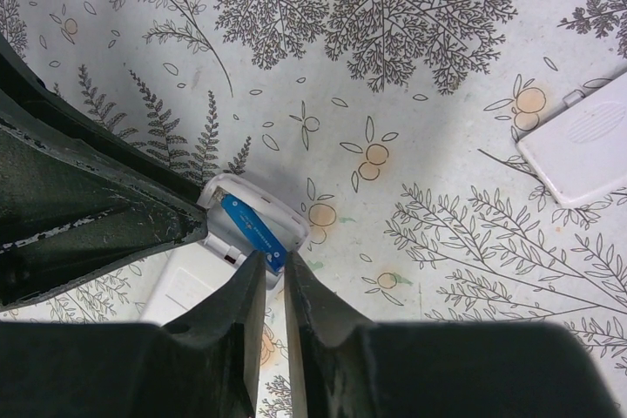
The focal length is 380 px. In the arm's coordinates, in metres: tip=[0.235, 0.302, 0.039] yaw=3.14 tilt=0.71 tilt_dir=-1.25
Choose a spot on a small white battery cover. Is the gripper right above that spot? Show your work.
Small white battery cover: pixel (581, 151)
Going straight down, the gripper lands at: (287, 243)
Offset right in the picture ≈ 0.112 m
Offset up in the picture ≈ 0.042 m
Picture right, in the arm's axes = (cos(yaw), sin(yaw)) = (cos(3.14), sin(3.14)) = (-1.000, 0.002)
Picture up, in the arm's axes = (-sin(yaw), cos(yaw)) = (-0.002, -1.000)
Move = offset right × picture right + offset up × picture up = 0.112 × (-1.000, 0.002) + 0.042 × (-0.002, -1.000) = (-0.112, -0.042) m
New position = tip + move = (0.235, 0.302) + (-0.112, -0.042) = (0.123, 0.260) m
Length of the move = √((-0.112)² + (-0.042)²) = 0.120 m
Lined up (within 0.02 m)? 0.120 ≥ 0.02, so no
